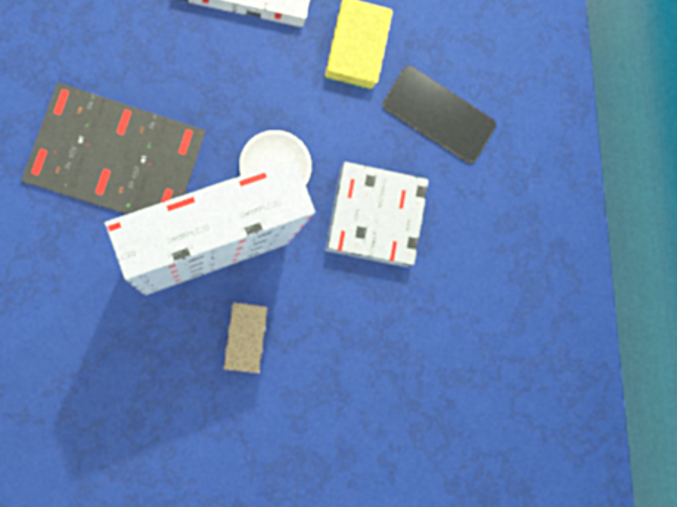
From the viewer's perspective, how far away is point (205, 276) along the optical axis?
117.9 centimetres

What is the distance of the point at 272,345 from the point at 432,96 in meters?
0.397

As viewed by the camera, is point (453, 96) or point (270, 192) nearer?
point (270, 192)

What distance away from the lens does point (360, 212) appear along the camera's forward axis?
117.6 cm

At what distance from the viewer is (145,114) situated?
3.862 ft

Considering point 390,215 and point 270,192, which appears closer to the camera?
point 270,192

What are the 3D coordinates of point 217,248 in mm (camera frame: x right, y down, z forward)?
(-118, -5, 899)

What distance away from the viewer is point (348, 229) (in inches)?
46.12

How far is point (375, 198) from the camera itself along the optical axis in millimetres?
1180

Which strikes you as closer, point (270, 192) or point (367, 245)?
point (270, 192)

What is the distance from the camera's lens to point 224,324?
1177 mm

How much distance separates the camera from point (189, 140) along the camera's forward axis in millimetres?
1182

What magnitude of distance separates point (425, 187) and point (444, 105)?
0.423ft

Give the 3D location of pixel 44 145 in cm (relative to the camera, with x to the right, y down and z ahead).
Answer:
(-36.8, -13.6, 115.6)

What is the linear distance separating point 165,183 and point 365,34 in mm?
324

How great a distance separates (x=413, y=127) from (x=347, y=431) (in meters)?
0.409

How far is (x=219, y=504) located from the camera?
1156 millimetres
